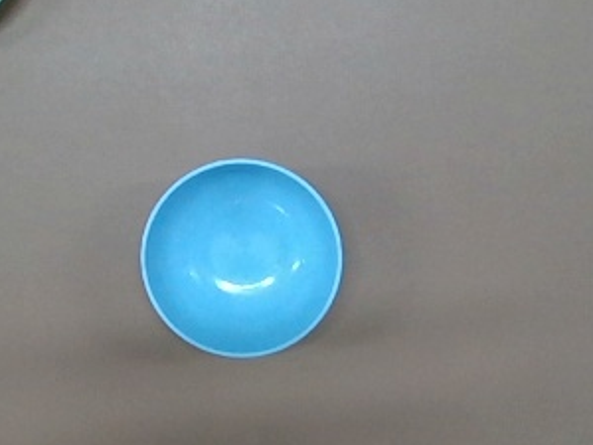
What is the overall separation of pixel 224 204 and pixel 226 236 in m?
0.023

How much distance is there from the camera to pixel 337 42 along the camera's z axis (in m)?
0.554

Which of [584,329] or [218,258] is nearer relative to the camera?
[218,258]

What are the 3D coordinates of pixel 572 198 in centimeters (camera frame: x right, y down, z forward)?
(19.9, -1.6, 57.3)

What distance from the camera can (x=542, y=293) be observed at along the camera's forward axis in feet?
1.897

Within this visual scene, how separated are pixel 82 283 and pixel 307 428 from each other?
20.3 centimetres

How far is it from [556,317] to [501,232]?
0.078m

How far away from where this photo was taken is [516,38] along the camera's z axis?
56.0 centimetres

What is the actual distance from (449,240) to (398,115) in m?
0.098

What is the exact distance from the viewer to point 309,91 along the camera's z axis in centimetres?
55.6

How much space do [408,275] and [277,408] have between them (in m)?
0.140

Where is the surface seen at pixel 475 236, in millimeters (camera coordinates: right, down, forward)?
(130, 11, 572)

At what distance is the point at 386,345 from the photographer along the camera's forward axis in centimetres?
57.6

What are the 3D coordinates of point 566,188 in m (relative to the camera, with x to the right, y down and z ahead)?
(0.194, -0.023, 0.572)

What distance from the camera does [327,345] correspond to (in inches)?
22.57

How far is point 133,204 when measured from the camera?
556 millimetres

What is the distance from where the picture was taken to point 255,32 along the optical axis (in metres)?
0.550

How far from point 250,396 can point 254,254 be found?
0.370 feet

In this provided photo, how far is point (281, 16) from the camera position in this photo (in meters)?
0.550
